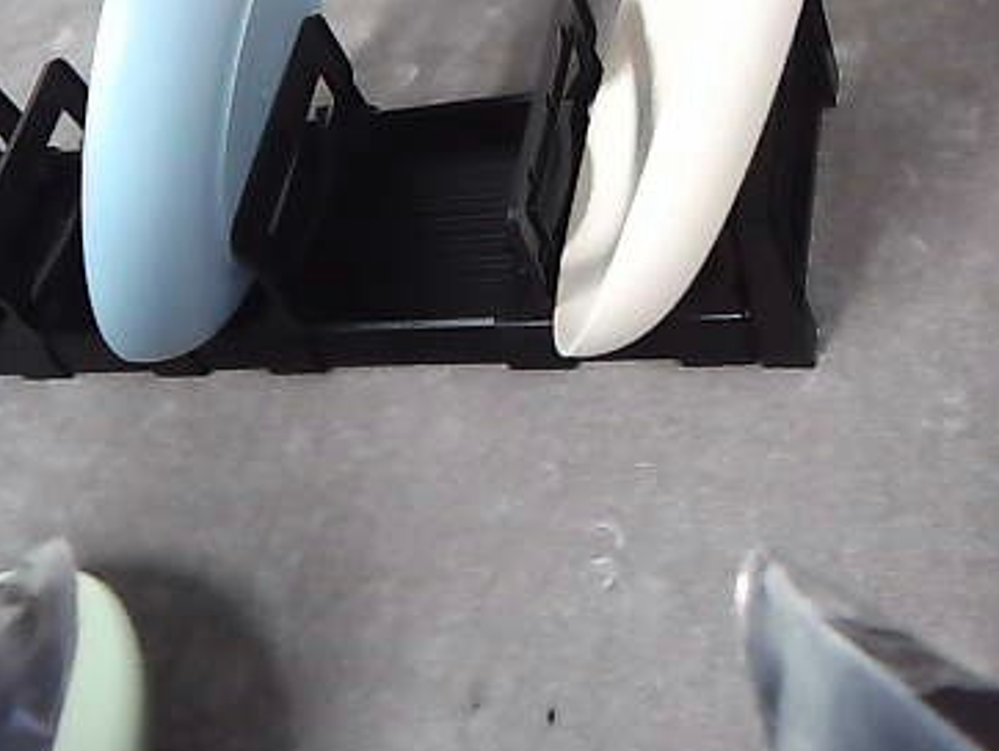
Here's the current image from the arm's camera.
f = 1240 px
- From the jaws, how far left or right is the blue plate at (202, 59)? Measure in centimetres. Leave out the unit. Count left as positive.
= 5.7
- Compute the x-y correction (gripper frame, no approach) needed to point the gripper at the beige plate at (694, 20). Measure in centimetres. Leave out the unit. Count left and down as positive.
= (-6.0, -4.1)
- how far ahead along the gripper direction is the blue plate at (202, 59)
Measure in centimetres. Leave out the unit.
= 22.9
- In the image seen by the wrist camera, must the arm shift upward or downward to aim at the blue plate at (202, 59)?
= up
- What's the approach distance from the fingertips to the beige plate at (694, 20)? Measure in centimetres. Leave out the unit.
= 15.7
